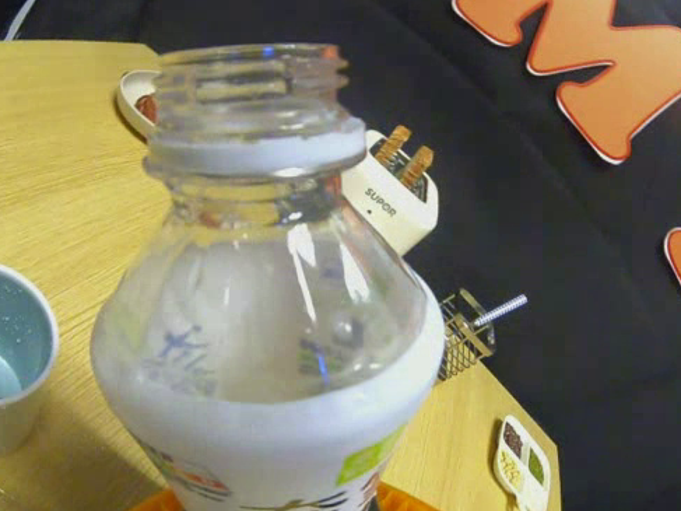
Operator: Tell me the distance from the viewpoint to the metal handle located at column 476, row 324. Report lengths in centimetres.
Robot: About 56.3 centimetres.
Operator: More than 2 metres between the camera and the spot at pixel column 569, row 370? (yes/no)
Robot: No.
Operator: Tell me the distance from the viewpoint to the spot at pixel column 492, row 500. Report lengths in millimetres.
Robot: About 470 millimetres.
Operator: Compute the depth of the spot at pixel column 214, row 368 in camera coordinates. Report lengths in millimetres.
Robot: About 62 millimetres.
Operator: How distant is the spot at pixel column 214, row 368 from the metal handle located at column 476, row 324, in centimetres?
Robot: About 54.3 centimetres.
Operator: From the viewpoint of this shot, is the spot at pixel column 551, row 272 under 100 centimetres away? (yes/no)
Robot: Yes.
